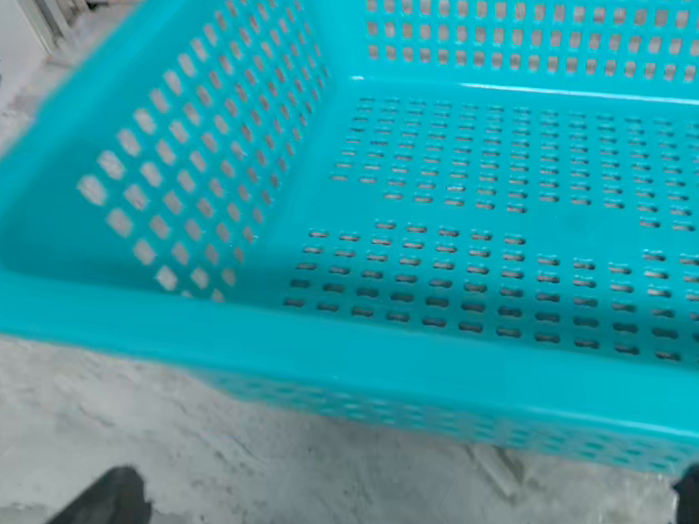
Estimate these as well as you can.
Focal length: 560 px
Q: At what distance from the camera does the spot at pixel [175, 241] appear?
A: It's 0.215 meters away.
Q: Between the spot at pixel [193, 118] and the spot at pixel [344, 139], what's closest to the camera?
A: Closer: the spot at pixel [193, 118]
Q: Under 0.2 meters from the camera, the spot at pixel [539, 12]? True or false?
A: False
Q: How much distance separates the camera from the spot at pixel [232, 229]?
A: Approximately 0.245 meters.
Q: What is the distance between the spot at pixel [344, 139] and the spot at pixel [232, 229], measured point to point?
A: Estimated: 0.085 meters.
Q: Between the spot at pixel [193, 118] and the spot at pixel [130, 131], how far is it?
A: About 0.032 meters, straight-line.
